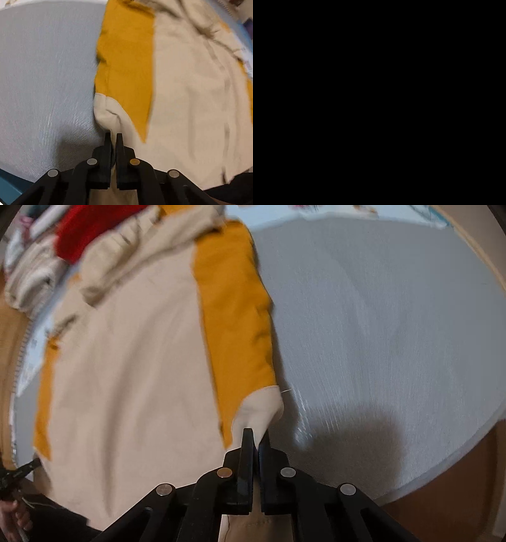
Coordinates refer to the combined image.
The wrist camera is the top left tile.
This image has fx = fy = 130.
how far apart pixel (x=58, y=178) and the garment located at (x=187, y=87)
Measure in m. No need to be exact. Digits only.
0.21

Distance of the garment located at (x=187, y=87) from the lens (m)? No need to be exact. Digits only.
0.20

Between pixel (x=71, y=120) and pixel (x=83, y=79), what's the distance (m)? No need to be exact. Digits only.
0.06

